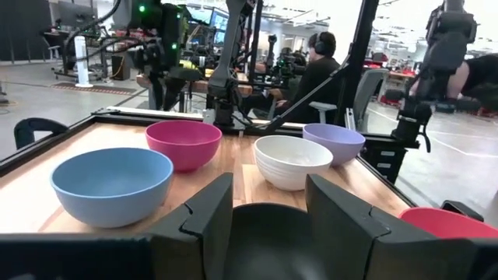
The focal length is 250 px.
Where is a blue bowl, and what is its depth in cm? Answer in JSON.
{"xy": [110, 182], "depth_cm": 39.0}
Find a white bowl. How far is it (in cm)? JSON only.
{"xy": [291, 156], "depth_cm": 55.4}
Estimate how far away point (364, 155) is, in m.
0.830
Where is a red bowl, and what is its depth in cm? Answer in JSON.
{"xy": [187, 152], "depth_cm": 45.5}
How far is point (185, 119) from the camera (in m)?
0.809
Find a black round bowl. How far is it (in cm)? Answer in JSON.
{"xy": [270, 255], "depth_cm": 29.7}
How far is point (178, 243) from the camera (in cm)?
4.3
